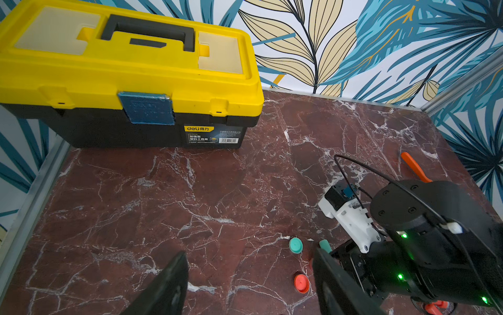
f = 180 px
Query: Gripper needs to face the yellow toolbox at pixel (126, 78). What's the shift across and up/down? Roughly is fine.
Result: 0.16 m left; 0.07 m up.
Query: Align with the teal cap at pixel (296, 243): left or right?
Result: Right.
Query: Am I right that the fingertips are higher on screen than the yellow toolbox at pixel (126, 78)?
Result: No.
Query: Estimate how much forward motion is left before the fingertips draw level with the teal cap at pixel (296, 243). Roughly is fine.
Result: Approximately 0.18 m.
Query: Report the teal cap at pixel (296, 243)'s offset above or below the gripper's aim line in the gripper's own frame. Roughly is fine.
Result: 0.21 m down.
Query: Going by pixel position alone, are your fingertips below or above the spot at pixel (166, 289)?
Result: Above.
